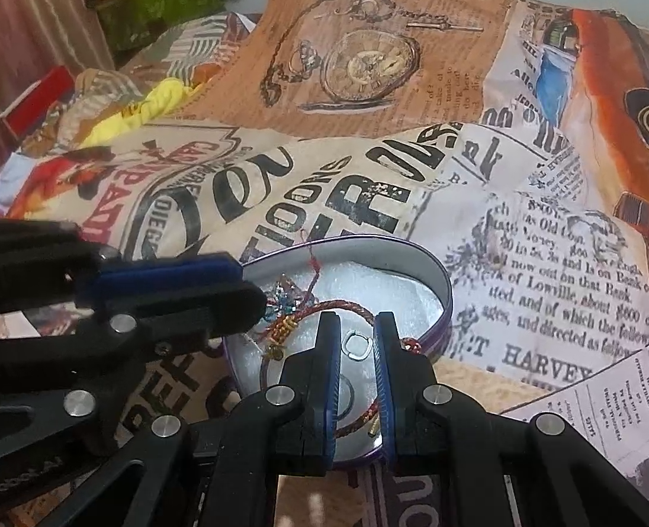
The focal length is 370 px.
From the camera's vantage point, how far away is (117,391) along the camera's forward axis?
0.07 metres

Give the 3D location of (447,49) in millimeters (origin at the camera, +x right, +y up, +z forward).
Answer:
(145, 255, 366)

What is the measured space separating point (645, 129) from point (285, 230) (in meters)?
0.47

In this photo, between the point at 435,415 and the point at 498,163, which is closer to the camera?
the point at 435,415

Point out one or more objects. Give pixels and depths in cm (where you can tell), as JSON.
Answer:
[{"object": "small metal ring", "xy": [358, 346]}, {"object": "heart-shaped tin", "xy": [424, 267], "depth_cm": 15.4}, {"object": "red-and-gold thread bracelet", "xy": [344, 308]}]

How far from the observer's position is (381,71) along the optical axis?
402 millimetres

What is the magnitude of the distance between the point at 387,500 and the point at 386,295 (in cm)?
9.0

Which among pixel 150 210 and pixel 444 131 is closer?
pixel 150 210

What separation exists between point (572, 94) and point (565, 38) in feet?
0.55

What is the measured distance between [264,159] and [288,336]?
0.564 feet

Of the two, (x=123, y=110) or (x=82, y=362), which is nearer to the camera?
(x=82, y=362)

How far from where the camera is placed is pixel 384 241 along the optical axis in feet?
0.53

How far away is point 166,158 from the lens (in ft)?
1.11

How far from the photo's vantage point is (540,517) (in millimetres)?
48

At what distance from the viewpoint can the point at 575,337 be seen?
0.15m

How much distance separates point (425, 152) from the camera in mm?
240

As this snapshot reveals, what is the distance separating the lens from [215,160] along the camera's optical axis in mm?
332

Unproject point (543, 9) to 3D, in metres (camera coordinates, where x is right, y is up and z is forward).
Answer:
(0.385, 0.446, 0.443)
